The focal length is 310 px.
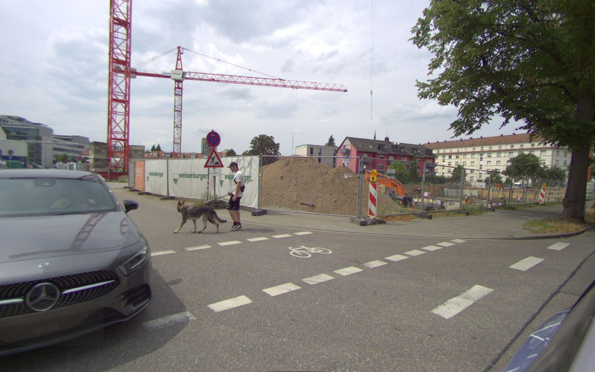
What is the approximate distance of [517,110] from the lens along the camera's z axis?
13.2 metres

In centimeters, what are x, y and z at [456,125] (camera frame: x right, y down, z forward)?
(897, -303, 1699)

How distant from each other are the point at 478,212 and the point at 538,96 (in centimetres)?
592

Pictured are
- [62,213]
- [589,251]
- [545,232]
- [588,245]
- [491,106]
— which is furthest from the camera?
[491,106]

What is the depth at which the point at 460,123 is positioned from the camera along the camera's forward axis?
17.1 m

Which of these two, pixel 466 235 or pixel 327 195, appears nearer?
pixel 466 235

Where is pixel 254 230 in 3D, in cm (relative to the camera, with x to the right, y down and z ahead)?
(-98, 116, 779)

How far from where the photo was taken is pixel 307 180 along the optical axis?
16276 millimetres

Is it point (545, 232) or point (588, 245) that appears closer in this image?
point (588, 245)

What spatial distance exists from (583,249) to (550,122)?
820cm

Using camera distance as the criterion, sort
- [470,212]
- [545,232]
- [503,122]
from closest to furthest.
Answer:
[545,232] < [470,212] < [503,122]

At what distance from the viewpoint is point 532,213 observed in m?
14.6

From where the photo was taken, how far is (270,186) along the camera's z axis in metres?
16.2

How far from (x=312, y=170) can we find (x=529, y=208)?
13.1m

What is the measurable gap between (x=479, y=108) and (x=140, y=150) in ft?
117

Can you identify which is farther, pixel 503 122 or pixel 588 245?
pixel 503 122

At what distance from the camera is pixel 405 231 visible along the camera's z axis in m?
8.23

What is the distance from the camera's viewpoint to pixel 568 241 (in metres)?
8.17

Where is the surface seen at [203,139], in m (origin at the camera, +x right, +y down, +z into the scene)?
(-3.68, -1.68, 12.61)

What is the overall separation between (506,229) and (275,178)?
34.9ft

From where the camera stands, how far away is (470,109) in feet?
48.5

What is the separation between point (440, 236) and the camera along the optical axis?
773 centimetres

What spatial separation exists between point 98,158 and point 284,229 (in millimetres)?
34956
